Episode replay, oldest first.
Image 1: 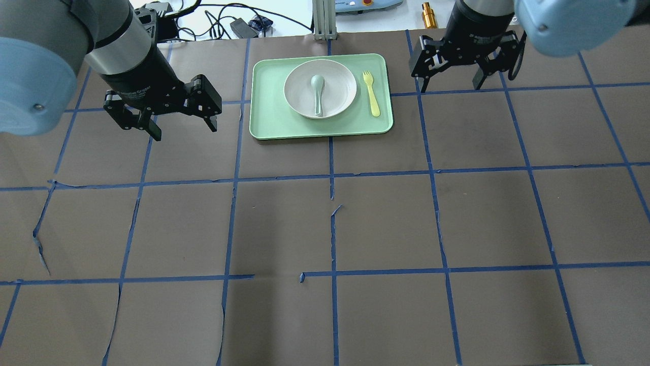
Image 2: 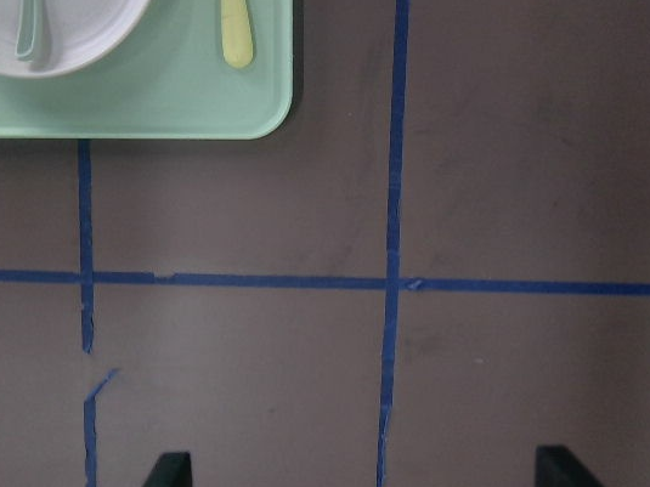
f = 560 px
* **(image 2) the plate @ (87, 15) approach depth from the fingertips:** 10.9 inches
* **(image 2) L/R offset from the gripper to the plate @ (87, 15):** left: 7.3 inches
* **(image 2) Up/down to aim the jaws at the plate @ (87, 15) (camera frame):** up
